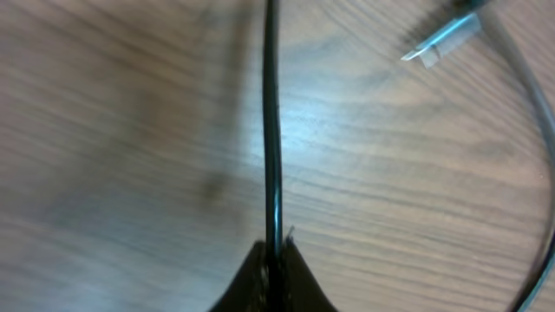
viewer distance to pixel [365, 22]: 13 centimetres.
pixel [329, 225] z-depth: 14 centimetres.
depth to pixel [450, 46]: 14 centimetres.
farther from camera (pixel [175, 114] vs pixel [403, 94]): Pixel [403, 94].
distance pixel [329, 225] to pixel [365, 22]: 10 centimetres.
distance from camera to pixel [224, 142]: 12 centimetres.
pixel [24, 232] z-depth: 11 centimetres.
